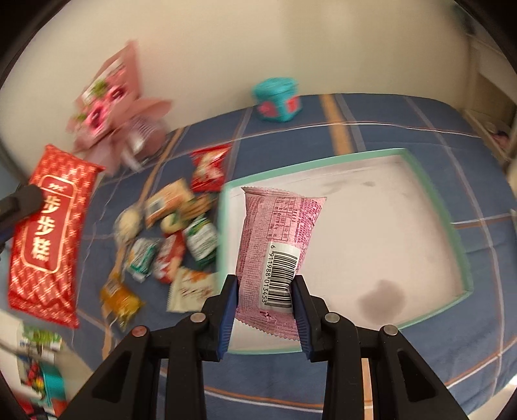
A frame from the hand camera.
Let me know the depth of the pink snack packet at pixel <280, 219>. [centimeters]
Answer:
11.6
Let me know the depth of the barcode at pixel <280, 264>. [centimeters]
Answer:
10.4
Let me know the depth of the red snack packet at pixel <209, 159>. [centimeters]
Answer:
31.1
